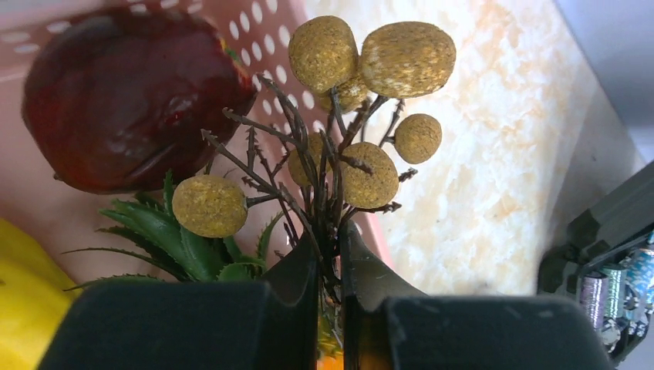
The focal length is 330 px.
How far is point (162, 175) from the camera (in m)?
0.136
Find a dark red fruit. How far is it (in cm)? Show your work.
Location: (135, 80)
Edges: (47, 160), (219, 36)
Size in the image = √((219 − 47)² + (160 − 36)²) = 212 px
True size ≈ 7.6 cm
Distance from the camera = focal length × true size / size in the image = 330 × 7.6 / 212 = 11.8 cm
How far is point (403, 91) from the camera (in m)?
0.103
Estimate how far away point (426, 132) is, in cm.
12.8
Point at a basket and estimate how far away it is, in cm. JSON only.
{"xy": [53, 211], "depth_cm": 16.4}
